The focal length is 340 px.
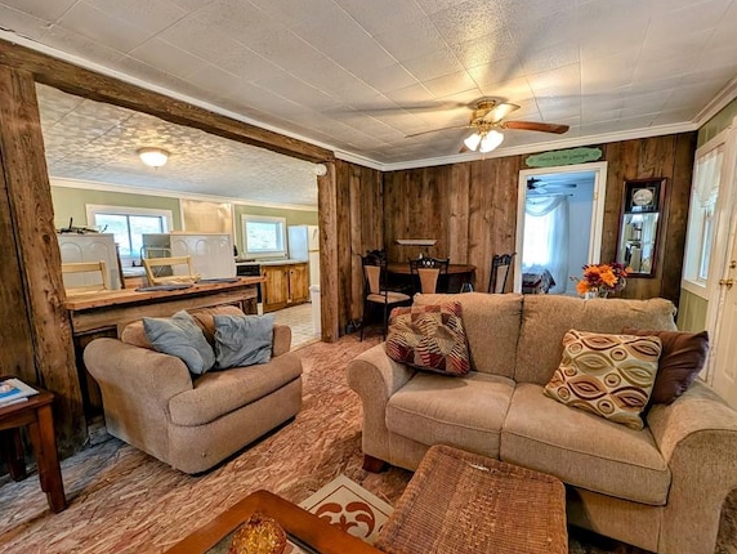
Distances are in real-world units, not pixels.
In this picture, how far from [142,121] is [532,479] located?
153 inches

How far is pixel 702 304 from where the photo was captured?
2.90 meters

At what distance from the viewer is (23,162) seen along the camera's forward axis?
6.46 feet

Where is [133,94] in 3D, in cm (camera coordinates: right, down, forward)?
(-160, -124, 240)

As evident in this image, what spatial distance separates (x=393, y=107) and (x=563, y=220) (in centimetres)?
562

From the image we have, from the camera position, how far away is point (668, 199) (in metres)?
3.52

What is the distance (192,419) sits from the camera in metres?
1.80

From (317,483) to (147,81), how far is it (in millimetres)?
2838

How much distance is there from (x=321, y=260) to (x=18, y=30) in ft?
9.64

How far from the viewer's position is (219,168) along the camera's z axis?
15.6ft

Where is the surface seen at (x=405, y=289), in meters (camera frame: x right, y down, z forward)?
(0.50, 0.17, 4.63)

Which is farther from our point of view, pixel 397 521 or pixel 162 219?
pixel 162 219

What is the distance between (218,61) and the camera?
85.9 inches

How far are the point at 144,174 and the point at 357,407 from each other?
4667 mm

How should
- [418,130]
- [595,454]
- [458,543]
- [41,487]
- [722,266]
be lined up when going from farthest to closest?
[418,130], [722,266], [41,487], [595,454], [458,543]

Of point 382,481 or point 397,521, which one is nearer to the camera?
point 397,521

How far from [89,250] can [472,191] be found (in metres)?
4.27

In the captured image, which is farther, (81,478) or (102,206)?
(102,206)

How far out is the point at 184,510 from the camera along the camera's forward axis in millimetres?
1659

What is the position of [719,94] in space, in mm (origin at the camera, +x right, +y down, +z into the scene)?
(2771, -1434, 2707)

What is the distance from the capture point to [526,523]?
109cm

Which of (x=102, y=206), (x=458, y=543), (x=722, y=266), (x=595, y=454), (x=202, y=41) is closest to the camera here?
(x=458, y=543)

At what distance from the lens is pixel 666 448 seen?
127cm
